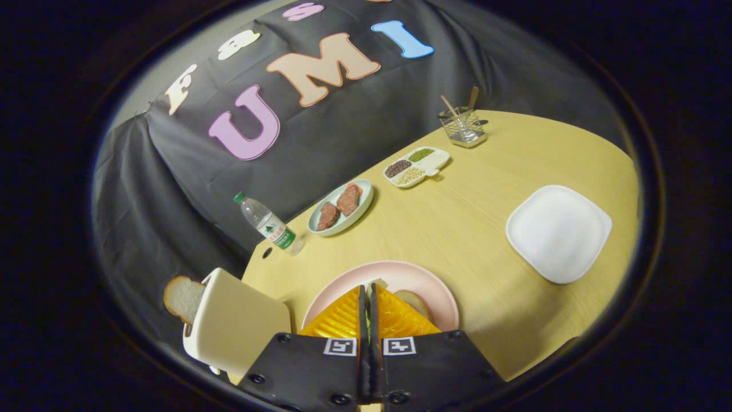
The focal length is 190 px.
Prompt: Report the depth value at the pink plate at column 437, row 289. Answer in a sentence.
Response: The distance from the camera to the pink plate at column 437, row 289 is 174 mm.

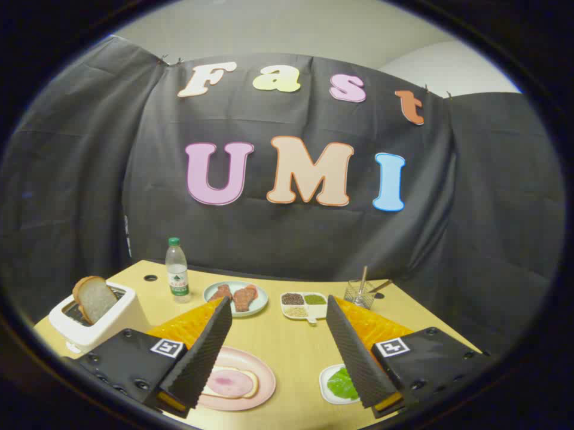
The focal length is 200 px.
Prompt: Report the depth value at the wooden table at column 287, row 346. Answer in a sentence.
Response: The distance from the camera to the wooden table at column 287, row 346 is 358 mm.

